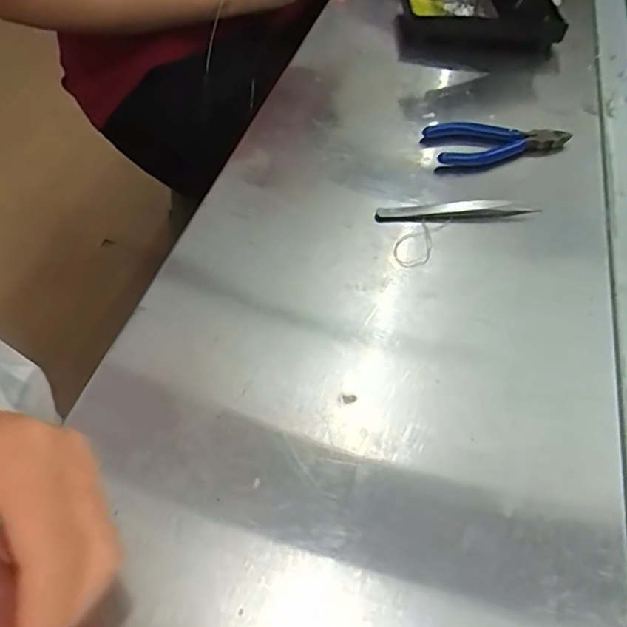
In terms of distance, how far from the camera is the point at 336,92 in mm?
802

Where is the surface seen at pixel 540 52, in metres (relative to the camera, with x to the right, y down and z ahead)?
(0.237, -0.273, 0.582)

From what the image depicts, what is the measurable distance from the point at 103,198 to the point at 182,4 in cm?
78.0

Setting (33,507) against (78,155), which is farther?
(78,155)

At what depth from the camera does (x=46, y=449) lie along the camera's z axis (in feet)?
0.657

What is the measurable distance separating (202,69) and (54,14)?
17.5cm

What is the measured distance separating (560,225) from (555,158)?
0.082m

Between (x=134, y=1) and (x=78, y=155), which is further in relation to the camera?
(x=78, y=155)

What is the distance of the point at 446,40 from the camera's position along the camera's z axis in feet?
1.879

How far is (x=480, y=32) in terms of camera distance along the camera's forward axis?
1.866 feet

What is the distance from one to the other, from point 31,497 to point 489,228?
35.2cm

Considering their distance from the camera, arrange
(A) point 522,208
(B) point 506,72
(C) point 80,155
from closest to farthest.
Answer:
(A) point 522,208 → (B) point 506,72 → (C) point 80,155

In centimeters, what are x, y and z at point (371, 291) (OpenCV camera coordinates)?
(3.9, -1.5, 37.1)

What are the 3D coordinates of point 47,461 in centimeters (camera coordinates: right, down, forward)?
(-9.5, 5.3, 19.9)

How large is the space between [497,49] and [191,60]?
35.6 centimetres

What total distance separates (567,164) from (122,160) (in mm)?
1079

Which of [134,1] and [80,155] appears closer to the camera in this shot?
[134,1]

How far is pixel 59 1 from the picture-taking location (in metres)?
0.642

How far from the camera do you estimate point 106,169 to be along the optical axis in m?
1.322

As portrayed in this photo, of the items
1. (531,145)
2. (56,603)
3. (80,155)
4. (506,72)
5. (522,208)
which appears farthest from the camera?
(80,155)

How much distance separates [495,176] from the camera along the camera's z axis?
468mm

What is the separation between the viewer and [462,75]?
0.626m

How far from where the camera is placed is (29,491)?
0.191 meters
